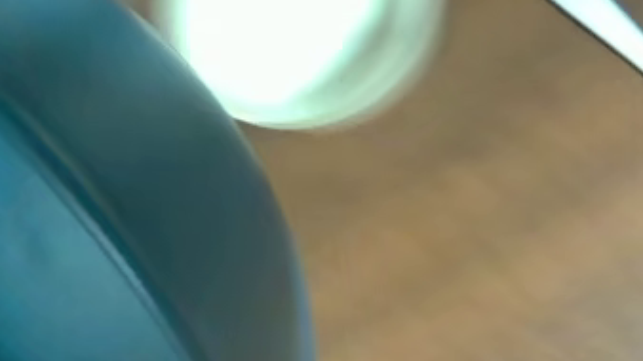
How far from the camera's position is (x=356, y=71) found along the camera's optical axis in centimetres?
40.8

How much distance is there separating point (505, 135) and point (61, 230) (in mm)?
292

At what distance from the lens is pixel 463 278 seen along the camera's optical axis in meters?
0.361

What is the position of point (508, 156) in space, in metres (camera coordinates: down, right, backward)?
(-0.013, 0.106, -0.363)

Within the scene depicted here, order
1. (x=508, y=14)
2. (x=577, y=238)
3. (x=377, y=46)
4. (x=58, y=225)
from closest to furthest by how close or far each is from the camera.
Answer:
(x=58, y=225) < (x=577, y=238) < (x=508, y=14) < (x=377, y=46)

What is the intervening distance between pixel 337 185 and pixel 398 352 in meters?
0.110

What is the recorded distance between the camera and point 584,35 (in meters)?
0.359

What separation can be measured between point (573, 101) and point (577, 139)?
0.071 ft

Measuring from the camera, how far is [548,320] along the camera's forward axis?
34.1 centimetres

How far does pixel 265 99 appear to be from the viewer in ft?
1.388

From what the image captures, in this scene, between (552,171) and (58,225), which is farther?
(552,171)

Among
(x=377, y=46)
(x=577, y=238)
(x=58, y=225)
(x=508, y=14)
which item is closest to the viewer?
(x=58, y=225)

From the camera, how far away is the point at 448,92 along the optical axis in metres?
0.383

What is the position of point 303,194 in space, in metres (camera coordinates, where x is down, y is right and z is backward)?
(0.010, -0.013, -0.407)

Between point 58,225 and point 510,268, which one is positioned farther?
point 510,268

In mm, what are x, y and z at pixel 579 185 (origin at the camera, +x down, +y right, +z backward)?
(3, 139, -347)

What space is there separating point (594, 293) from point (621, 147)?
0.079 meters

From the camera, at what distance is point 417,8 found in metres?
0.399

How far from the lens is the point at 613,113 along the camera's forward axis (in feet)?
1.137

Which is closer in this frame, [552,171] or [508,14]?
[552,171]

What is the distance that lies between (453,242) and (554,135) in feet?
0.267

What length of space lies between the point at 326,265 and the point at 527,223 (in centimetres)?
12.3

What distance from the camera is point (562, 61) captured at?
1.184 feet
